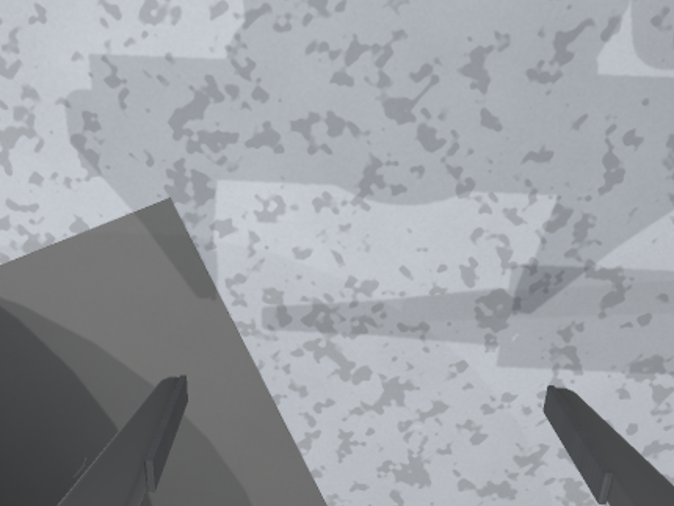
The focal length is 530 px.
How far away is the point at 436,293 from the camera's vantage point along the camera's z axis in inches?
4.51

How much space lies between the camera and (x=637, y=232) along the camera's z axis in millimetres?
109

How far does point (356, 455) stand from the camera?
131mm

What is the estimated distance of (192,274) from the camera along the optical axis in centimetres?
11.2

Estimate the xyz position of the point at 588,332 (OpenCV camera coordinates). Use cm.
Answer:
(5.4, 1.7, 11.8)

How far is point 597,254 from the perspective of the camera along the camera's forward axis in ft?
0.364

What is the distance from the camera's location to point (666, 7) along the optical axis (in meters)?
0.092

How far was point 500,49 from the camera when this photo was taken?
0.312ft

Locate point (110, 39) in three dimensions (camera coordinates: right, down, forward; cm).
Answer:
(-4.3, -4.0, 9.4)

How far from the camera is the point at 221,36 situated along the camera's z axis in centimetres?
9.4

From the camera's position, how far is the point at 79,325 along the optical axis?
4.62 inches
